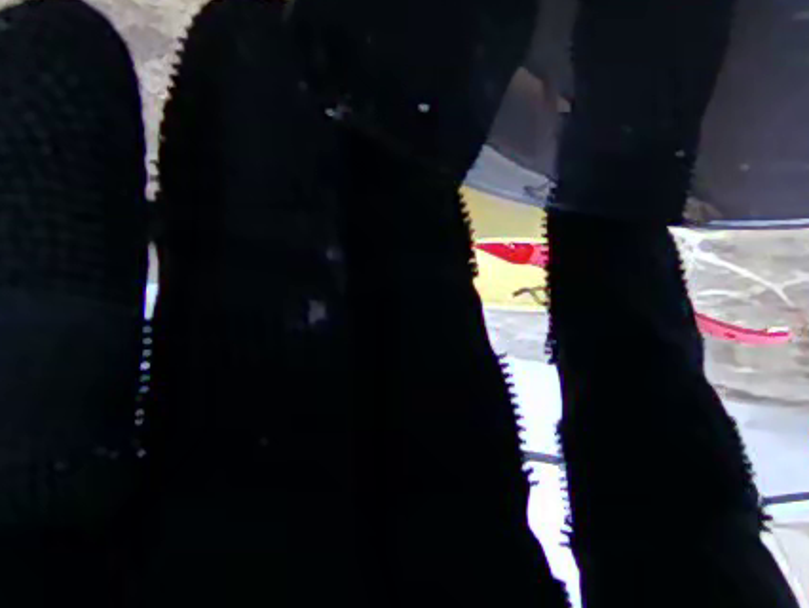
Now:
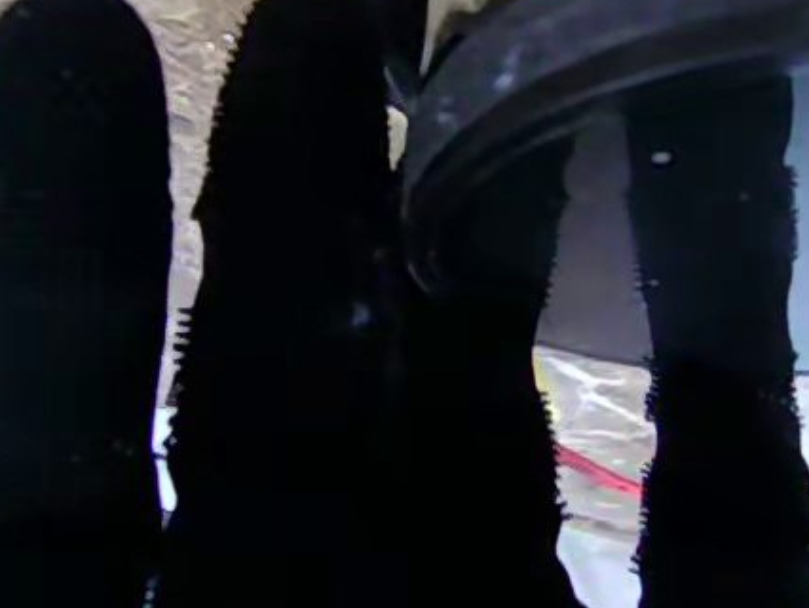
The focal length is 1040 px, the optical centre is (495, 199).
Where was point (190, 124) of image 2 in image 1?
hidden
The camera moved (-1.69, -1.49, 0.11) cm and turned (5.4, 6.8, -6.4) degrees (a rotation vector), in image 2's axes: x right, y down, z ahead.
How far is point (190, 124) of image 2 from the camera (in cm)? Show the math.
In image 1: hidden, so can't triangulate
Depth ≈ 28.4 cm
